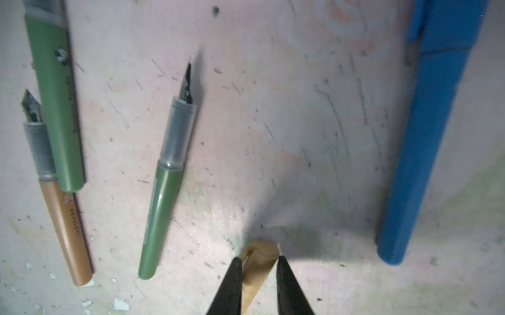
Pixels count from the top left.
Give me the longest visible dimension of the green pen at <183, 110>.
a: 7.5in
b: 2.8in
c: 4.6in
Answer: c: 4.6in
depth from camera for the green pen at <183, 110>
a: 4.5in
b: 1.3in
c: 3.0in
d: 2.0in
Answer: c: 3.0in
